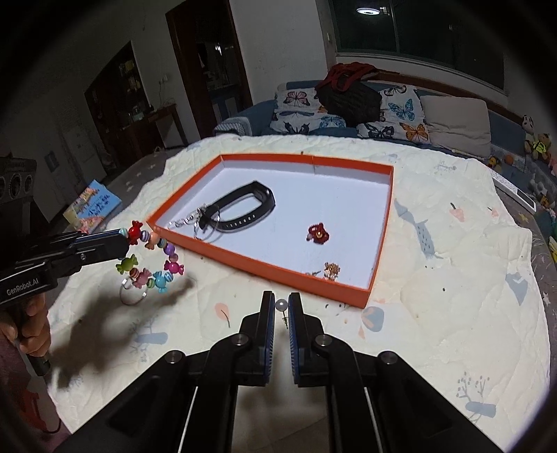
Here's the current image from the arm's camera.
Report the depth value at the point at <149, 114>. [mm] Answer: 1862 mm
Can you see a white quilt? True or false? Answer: true
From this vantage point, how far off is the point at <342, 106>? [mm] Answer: 1275 mm
